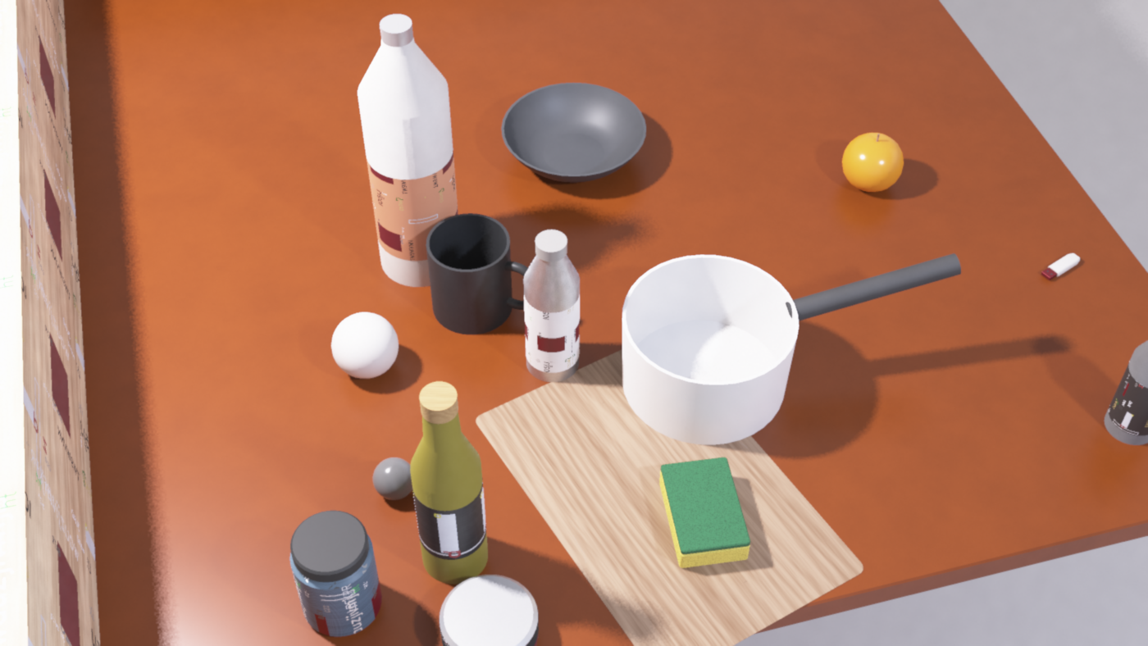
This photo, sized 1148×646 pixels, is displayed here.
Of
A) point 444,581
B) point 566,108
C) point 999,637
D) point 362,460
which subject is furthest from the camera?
point 999,637

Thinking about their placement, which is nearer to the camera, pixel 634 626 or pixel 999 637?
pixel 634 626

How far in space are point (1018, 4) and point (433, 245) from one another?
92.90 inches

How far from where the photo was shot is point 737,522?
128.8 centimetres

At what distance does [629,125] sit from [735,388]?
466mm

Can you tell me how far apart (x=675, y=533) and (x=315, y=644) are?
33.5 centimetres

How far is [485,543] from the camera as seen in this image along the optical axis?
1.27m

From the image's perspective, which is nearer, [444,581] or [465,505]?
[465,505]

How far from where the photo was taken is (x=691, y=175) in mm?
1650

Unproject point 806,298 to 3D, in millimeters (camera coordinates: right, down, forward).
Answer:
(227, -24, 1383)

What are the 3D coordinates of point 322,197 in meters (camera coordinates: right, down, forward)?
(-0.288, -0.143, 1.622)

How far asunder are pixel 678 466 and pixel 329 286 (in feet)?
1.47

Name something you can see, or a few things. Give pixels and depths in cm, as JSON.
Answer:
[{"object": "jar", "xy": [335, 573], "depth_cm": 116.7}, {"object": "bottle", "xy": [552, 310], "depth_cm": 135.7}]

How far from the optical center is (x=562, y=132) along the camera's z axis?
1694 mm

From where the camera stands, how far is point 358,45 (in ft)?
5.96

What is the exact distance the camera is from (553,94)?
66.75 inches

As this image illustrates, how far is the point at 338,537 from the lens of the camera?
1.19 metres

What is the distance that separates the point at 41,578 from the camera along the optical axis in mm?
1059
